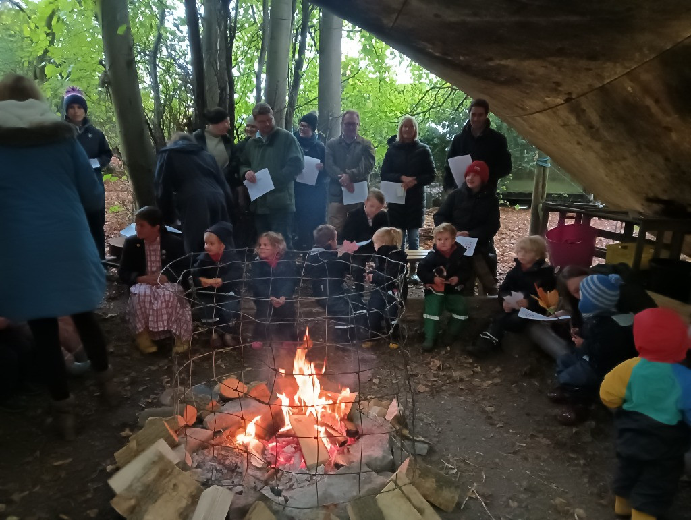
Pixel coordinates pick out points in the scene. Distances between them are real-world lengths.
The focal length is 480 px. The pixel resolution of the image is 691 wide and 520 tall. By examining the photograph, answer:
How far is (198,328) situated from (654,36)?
156 inches

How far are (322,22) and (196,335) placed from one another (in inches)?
168

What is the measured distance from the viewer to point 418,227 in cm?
537

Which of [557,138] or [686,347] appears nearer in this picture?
[686,347]

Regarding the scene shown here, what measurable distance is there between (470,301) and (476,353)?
549 millimetres

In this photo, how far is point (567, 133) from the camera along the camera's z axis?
3.69 m

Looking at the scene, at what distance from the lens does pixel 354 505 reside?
2174 millimetres

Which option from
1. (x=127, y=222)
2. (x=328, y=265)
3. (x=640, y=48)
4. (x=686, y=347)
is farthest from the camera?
(x=127, y=222)

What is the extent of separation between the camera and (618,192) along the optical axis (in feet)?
14.0

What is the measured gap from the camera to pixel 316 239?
4.30 meters

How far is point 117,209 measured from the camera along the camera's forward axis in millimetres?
9297

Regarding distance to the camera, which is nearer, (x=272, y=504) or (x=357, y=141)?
(x=272, y=504)

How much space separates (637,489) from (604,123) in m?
2.28

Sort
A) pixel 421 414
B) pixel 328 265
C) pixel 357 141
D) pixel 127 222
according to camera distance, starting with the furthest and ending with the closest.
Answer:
pixel 127 222 → pixel 357 141 → pixel 328 265 → pixel 421 414

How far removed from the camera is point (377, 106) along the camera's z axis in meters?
10.2

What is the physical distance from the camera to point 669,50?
2541mm

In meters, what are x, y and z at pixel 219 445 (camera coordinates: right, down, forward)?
(-0.66, 0.97, 2.51)

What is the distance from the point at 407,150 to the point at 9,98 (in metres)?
3.52

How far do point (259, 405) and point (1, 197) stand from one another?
1.82 metres

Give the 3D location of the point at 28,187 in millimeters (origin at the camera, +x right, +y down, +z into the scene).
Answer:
(-1679, -386, 2551)

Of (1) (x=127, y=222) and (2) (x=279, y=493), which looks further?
(1) (x=127, y=222)

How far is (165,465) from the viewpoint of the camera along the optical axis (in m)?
2.42

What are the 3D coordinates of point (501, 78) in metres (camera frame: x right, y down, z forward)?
(1.08, -1.26, 3.35)
